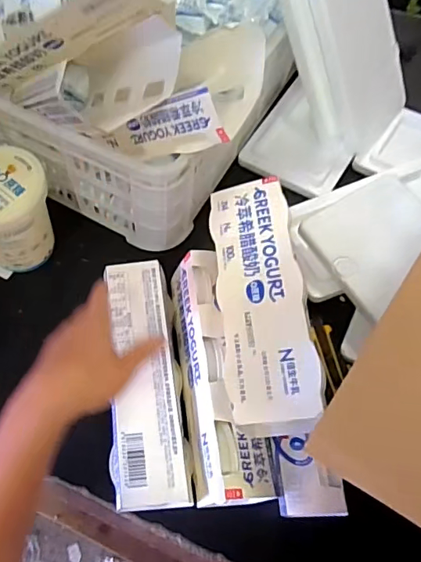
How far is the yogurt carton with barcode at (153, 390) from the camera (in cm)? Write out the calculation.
Opposite edges: (124, 263), (154, 509)
Physical size ≈ 28.7 cm
Size in the image = √((154 − 124)² + (509 − 263)²) = 248 px
Focal length ≈ 470 px
Distance from the camera = focal length × physical size / size in the image = 470 × 28.7 / 248 = 54.4 cm
